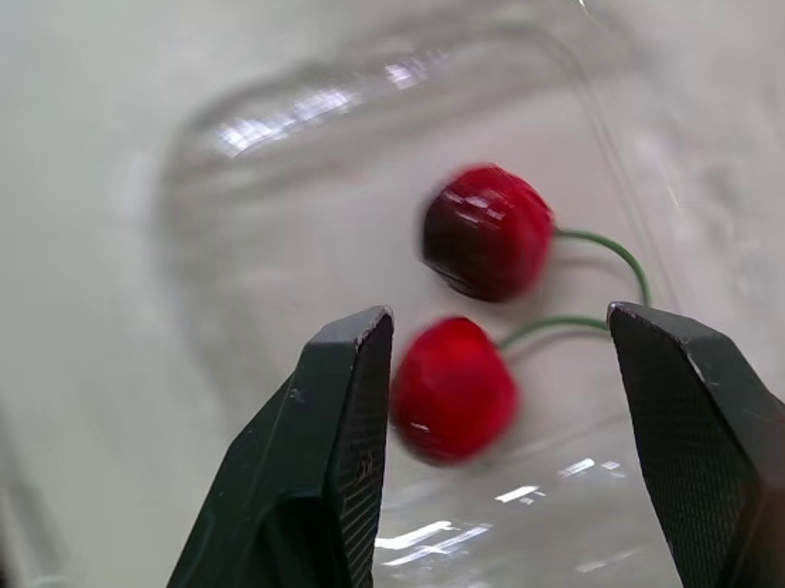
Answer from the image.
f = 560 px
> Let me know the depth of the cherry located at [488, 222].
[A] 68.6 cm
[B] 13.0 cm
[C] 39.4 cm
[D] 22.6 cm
B
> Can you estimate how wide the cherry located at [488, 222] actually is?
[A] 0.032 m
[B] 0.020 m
A
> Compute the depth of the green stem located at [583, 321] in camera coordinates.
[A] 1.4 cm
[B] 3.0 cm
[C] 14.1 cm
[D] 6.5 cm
C
